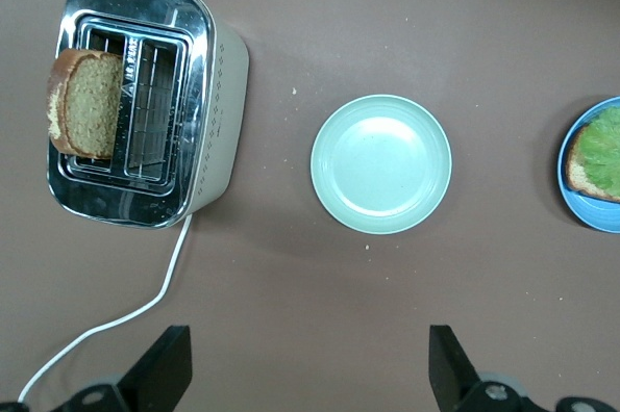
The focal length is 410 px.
Question: Is the blue plate at x=380, y=158 currently left of the gripper? Answer yes or no.
Answer: No.

Question: Which side should the toaster be moved toward, right or left in this photo, to come in line with the gripper?
Answer: Right.

Question: Judging by depth from the camera, is the toaster farther or closer than the blue plate at x=380, y=158?
Answer: Closer.

Question: Say whether the toaster appears up or down from the blue plate at x=380, y=158 in the image.
Answer: Up.

